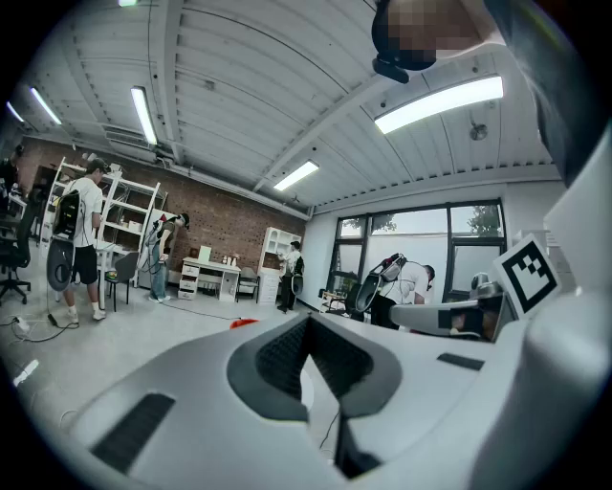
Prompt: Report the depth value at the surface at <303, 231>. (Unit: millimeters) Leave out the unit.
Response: 4375

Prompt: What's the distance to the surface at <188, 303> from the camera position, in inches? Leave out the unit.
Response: 75.1

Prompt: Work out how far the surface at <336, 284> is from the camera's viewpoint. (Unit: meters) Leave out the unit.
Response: 3.401

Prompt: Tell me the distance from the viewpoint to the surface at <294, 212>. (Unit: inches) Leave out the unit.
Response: 150.7

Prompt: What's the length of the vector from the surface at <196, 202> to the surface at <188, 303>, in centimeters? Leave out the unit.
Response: 209.8

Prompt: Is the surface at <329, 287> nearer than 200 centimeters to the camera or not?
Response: no

